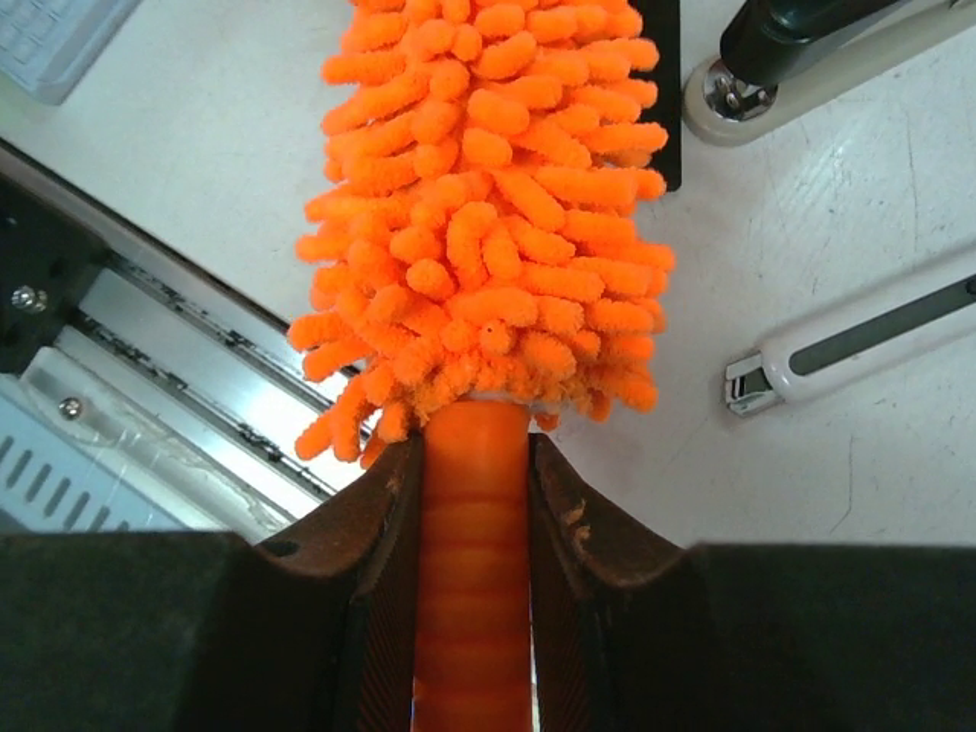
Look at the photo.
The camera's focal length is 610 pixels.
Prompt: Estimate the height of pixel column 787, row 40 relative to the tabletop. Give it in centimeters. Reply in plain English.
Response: Its height is 5.7 centimeters.

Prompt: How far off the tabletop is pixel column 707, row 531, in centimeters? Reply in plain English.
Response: It's 0.0 centimeters up.

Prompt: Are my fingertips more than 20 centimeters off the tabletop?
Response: No.

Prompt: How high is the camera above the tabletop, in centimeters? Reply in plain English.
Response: It's 24.0 centimeters up.

